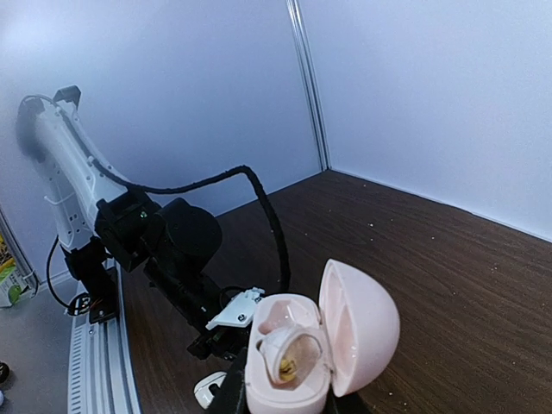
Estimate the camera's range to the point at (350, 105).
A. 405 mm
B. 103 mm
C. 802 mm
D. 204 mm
C
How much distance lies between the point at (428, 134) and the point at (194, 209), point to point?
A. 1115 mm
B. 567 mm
B
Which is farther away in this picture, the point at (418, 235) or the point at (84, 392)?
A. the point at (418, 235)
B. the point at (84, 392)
A
